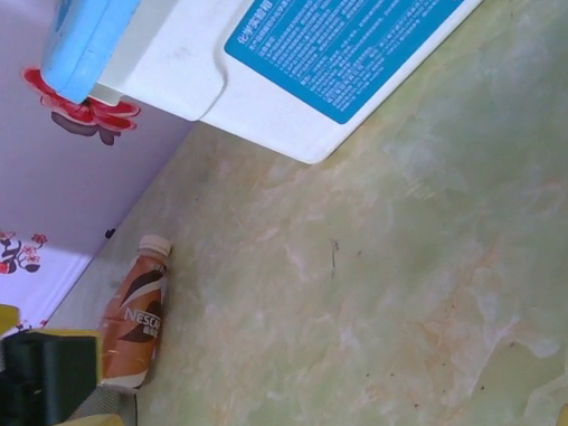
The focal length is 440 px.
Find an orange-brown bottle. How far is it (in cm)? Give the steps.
Location: (131, 323)
Opposite edges: (117, 386), (149, 235)
Span in the image = √((149 - 117)² + (386 - 235)²) = 154 px
True span ≈ 16.3 cm
Distance = focal length · true span / span in the image = 440 · 16.3 / 154 = 46.6 cm
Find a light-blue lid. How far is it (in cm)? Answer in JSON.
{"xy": [91, 21], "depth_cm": 19.0}
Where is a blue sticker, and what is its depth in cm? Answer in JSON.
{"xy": [327, 46], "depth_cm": 25.0}
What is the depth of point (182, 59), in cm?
22.8
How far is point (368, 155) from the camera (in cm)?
30.4
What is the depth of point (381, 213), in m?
0.282
